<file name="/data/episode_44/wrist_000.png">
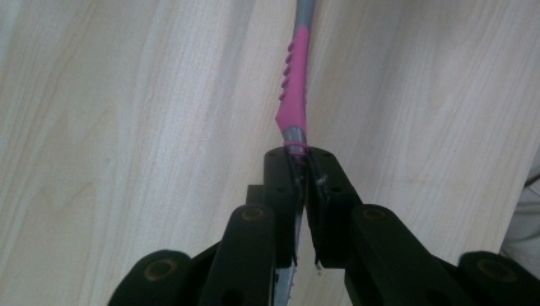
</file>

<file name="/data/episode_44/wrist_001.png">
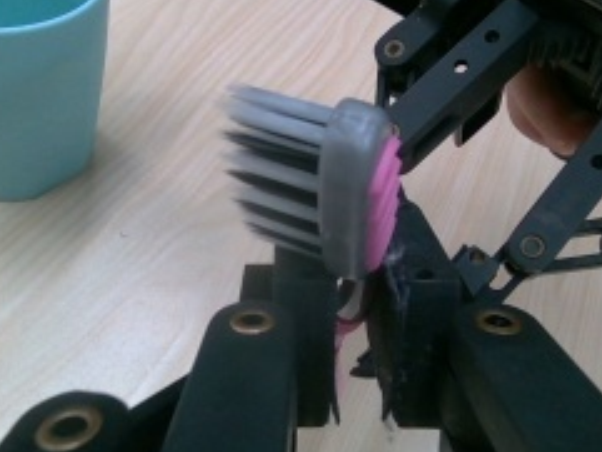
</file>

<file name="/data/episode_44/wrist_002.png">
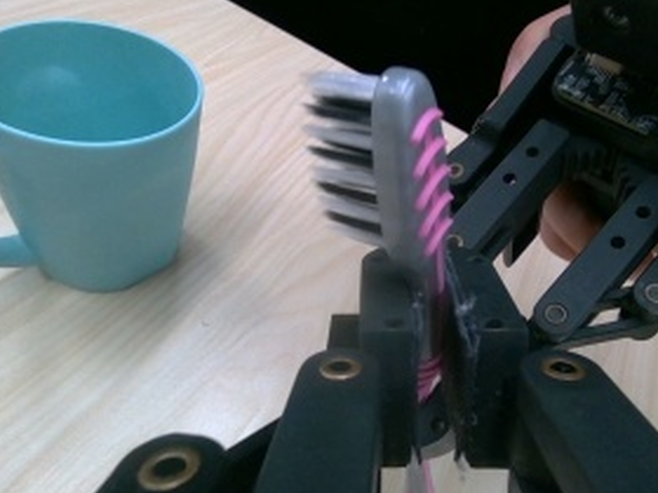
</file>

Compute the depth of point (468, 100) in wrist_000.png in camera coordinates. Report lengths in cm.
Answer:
15.7
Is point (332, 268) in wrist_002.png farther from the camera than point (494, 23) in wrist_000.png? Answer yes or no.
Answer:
Yes.
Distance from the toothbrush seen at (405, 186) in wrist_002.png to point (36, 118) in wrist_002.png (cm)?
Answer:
23.4
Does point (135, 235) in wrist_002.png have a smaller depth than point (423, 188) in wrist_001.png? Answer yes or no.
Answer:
Yes.
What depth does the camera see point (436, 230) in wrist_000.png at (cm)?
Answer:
16.2
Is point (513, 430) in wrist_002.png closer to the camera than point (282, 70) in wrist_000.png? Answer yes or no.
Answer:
Yes.
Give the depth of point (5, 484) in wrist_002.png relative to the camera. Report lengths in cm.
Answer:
20.3
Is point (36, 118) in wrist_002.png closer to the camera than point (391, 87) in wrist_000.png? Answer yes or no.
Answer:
No.
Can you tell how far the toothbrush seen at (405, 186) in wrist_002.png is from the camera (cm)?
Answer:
7.3
